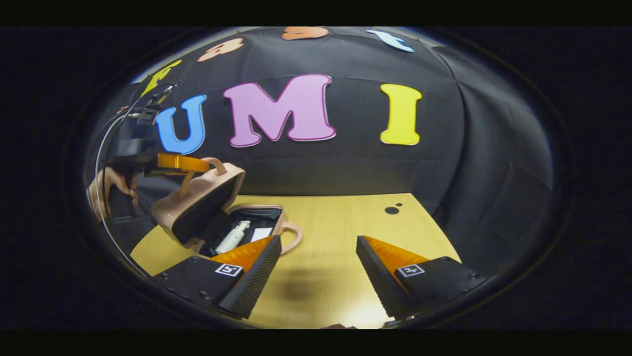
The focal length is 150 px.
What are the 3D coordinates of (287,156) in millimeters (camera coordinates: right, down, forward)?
(-101, -131, 509)

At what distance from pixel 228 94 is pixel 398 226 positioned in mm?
794

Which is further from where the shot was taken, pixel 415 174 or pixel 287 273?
pixel 415 174

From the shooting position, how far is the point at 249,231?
0.45 metres

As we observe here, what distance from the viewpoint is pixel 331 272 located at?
0.31m

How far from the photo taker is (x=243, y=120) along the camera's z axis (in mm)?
405

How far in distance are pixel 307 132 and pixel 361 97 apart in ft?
0.73

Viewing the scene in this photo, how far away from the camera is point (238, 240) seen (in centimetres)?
39.6

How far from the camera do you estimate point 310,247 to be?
39.2cm

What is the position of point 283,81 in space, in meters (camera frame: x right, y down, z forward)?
(-0.104, -0.383, 0.326)

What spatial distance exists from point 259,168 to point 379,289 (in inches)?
22.38

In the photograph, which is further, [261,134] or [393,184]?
[393,184]

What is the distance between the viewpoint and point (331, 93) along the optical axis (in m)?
0.36

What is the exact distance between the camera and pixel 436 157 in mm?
467

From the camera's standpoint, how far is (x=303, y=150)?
49.0 centimetres

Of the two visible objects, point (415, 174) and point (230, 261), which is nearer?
point (230, 261)

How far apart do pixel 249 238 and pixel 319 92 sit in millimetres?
565
